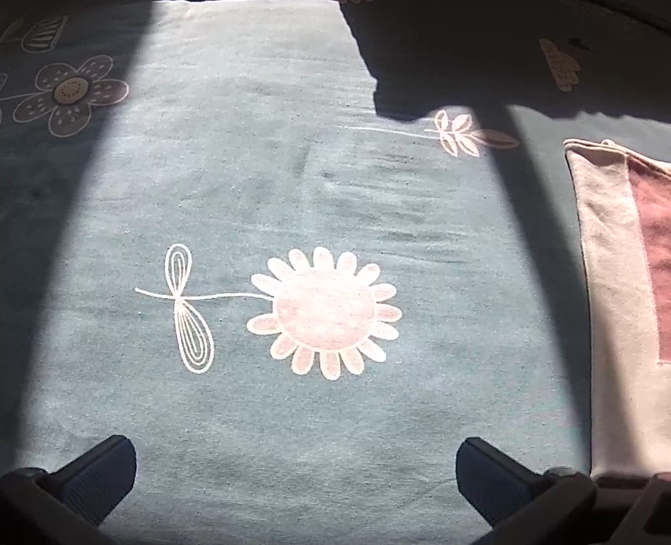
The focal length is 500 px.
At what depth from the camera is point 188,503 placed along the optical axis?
353 millimetres

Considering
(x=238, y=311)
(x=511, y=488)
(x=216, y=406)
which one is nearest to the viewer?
(x=511, y=488)

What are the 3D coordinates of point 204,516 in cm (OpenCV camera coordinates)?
(-10.3, 19.2, 35.0)

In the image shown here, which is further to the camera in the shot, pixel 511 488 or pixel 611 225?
pixel 611 225

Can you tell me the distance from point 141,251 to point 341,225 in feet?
0.673

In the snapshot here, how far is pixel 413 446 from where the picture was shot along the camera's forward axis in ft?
1.354

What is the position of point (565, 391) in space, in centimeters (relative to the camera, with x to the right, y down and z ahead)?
(23.4, 11.4, 45.3)

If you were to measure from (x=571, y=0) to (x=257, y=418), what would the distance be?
1008 millimetres

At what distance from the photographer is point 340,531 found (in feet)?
1.187

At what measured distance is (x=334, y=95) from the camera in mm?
607

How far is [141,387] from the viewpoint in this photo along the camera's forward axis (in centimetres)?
39.8

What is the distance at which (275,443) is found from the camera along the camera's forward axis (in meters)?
0.394

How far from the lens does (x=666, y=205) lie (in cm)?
56.7

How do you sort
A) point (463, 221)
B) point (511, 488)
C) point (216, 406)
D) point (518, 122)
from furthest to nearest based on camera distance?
point (518, 122), point (463, 221), point (216, 406), point (511, 488)

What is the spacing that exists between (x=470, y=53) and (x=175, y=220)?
0.509 metres

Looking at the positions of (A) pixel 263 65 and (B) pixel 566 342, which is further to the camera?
(A) pixel 263 65

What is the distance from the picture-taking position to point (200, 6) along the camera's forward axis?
69.4 cm

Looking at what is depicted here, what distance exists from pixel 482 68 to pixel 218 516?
671 mm

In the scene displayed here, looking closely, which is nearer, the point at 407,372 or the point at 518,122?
the point at 407,372

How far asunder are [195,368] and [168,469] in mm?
93

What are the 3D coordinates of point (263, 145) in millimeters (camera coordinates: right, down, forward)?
(-80, -146, 551)

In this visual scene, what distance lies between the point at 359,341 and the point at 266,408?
0.107 meters

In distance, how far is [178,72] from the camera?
611 millimetres
